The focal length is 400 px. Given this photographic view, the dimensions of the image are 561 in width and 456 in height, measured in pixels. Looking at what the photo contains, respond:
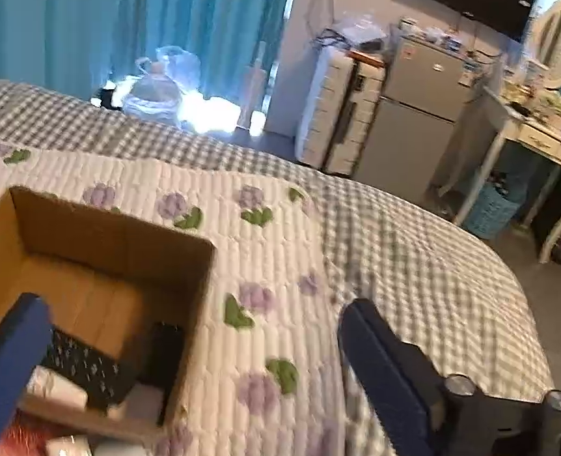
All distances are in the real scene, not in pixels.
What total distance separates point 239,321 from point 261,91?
6.604 feet

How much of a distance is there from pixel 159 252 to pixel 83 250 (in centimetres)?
9.1

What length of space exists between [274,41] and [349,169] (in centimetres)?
83.3

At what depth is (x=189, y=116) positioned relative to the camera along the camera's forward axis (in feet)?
5.934

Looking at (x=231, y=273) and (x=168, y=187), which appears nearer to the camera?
(x=231, y=273)

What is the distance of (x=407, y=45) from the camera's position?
158.8 centimetres

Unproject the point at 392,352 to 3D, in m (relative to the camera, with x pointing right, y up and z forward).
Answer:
(0.029, -0.031, 0.094)

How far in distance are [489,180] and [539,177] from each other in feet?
1.655

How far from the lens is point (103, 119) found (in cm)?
62.5

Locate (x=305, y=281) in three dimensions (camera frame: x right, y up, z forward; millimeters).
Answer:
(32, -65, 490)

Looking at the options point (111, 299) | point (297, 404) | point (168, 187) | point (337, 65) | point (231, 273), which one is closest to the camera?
point (297, 404)

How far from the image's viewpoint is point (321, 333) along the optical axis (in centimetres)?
42.4

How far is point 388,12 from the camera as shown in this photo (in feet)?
6.011

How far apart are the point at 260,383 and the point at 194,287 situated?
12.8 cm

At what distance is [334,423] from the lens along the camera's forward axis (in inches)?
12.37

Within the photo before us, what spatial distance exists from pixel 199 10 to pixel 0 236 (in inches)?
81.81

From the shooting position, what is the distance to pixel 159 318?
1.372ft

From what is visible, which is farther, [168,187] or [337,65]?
[337,65]

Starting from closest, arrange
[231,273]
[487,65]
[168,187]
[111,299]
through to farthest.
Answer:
1. [111,299]
2. [231,273]
3. [168,187]
4. [487,65]

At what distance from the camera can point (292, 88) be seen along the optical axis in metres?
2.176

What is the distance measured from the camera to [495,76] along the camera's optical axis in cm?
180.9

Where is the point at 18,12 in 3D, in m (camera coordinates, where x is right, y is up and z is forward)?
(-0.953, 0.809, 1.107)

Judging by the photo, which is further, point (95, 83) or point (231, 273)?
point (95, 83)
